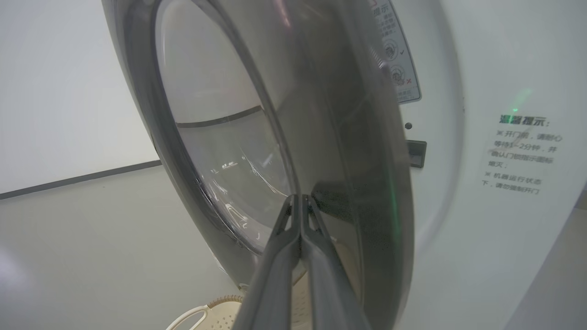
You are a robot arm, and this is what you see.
Estimate the distance from the camera to pixel (462, 127). Use m.
0.157 metres
What's the camera depth reading for pixel (467, 131)? Use m.
0.156 metres
How far is pixel (469, 74) to pixel (467, 131)? Use m.
0.038 metres
How much more distant from the viewpoint is pixel (517, 312) than pixel (469, 74)? Use m.
0.034 metres
If you measured straight from pixel (502, 294) to pixel (497, 174) with a ruler, what would you get? Use m.
0.107 metres
